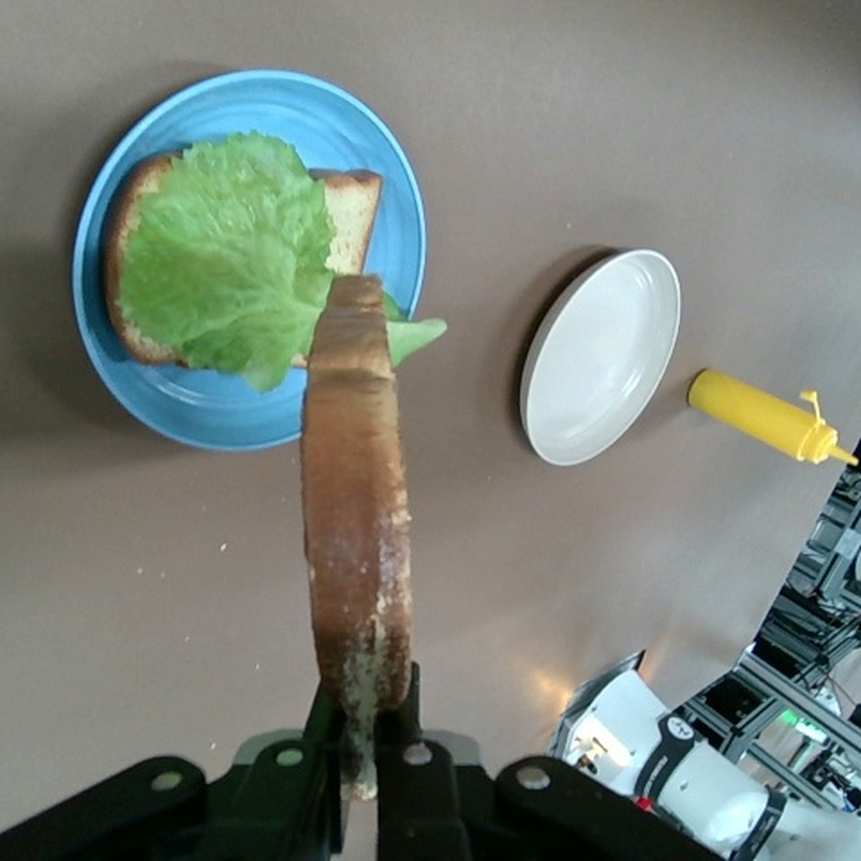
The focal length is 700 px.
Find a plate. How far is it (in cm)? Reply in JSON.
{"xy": [605, 341], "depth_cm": 62.6}
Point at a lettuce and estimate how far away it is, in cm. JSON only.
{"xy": [225, 282], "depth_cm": 33.0}
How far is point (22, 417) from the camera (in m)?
0.340
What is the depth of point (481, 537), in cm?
65.4
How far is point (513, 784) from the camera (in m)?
0.107
